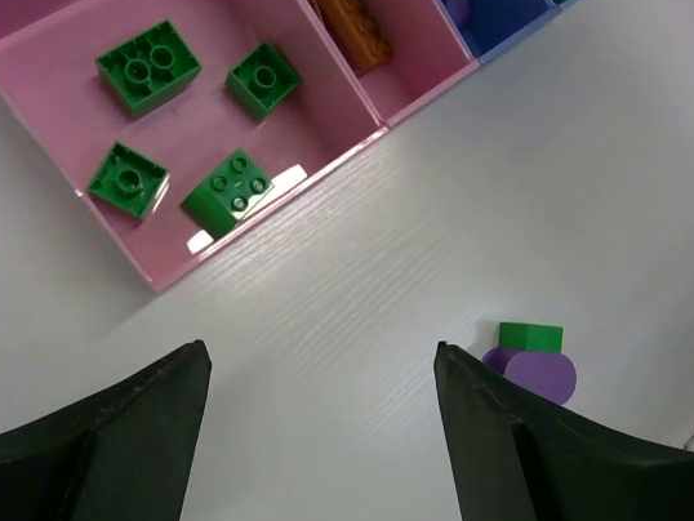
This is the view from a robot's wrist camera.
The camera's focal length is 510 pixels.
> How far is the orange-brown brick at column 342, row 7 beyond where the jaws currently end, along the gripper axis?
about 26.3 centimetres
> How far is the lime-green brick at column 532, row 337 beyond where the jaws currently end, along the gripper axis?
about 12.1 centimetres
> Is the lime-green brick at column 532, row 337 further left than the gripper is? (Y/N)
N
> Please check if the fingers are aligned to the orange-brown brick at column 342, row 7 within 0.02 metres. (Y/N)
Y
